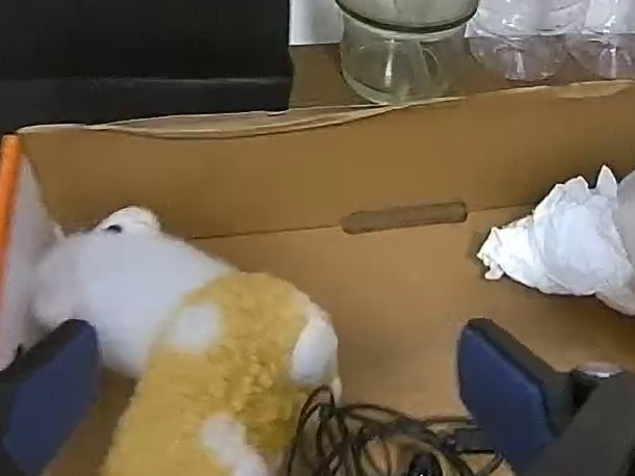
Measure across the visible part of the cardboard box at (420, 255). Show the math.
Actual size ≈ 12.1 cm
Endpoints: (410, 104), (431, 413)
Size in pixels = √((431 − 410)² + (413 − 104)²) = 310 px
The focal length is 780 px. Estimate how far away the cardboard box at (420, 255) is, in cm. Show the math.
Distance = focal length × actual size / size in pixels = 780 × 12.1 / 310 = 30.4 cm
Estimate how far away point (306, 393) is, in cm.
24.0
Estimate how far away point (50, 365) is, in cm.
12.0
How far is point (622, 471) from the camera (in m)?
0.073
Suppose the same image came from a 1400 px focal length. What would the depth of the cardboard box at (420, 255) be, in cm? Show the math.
Distance = focal length × actual size / size in pixels = 1400 × 12.1 / 310 = 54.6 cm
